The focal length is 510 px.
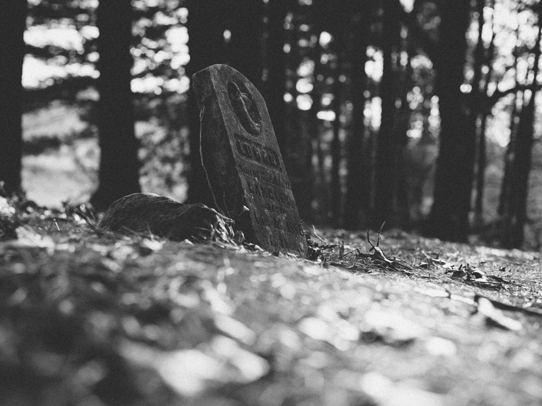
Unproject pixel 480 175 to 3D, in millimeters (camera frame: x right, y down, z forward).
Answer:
(8565, -1148, 20714)

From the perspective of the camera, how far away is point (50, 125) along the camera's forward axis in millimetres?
17567

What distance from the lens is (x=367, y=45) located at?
1481 centimetres

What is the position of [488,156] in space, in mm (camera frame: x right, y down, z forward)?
(11296, -2442, 26322)

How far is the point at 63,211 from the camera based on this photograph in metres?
6.69

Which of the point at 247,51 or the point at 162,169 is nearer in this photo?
the point at 247,51

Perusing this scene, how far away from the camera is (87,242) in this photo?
2479 millimetres

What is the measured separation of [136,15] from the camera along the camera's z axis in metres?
15.1

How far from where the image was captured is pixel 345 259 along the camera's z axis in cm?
451

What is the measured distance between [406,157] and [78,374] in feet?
73.7

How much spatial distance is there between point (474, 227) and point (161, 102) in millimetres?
12462

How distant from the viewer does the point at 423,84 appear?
21528 millimetres

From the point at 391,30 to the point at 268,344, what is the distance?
13.8m

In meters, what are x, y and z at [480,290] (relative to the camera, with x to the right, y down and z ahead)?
(1.51, 0.63, 3.65)

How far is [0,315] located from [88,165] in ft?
60.9

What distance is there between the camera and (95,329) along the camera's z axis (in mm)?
1484

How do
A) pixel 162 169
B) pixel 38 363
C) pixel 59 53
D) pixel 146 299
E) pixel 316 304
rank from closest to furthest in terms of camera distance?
pixel 38 363 → pixel 146 299 → pixel 316 304 → pixel 59 53 → pixel 162 169

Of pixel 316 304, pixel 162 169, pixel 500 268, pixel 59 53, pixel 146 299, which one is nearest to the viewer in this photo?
pixel 146 299

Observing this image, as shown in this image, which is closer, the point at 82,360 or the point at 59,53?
the point at 82,360

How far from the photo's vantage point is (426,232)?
10.8 meters

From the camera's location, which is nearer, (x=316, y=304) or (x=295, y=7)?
(x=316, y=304)

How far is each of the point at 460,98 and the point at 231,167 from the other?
7.79 m

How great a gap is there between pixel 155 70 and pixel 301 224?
13.1m
